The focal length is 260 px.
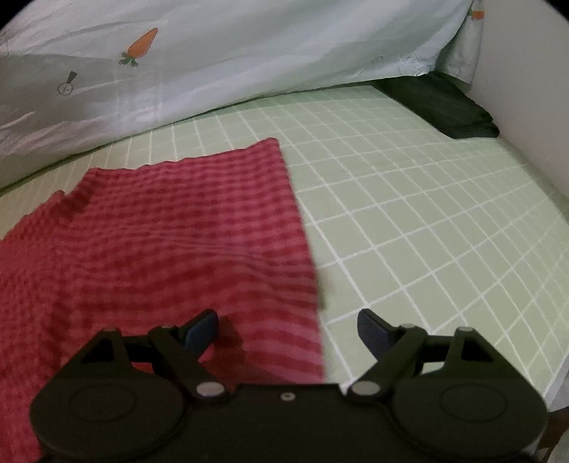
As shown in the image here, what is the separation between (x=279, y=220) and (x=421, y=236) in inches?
5.97

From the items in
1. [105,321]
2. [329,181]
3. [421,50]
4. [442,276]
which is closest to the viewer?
[105,321]

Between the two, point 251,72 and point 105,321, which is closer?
point 105,321

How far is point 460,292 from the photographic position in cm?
22.2

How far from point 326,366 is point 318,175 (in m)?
0.216

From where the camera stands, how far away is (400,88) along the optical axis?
48.7cm

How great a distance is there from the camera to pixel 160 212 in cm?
25.2

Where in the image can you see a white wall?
(526,89)

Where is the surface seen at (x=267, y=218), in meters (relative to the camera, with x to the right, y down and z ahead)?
(-0.023, -0.028, 0.255)

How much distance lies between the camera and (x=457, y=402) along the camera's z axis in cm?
4.4

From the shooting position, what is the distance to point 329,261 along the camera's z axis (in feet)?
0.785

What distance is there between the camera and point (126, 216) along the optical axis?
0.245 metres

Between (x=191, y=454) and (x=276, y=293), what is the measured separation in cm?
15.8

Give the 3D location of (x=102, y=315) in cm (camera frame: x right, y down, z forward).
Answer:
(-15.3, 5.5, 17.1)

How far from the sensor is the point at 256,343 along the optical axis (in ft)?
0.545

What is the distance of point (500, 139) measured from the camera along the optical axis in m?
0.455

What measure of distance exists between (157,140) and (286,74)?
0.238 m

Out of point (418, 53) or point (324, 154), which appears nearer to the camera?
point (324, 154)
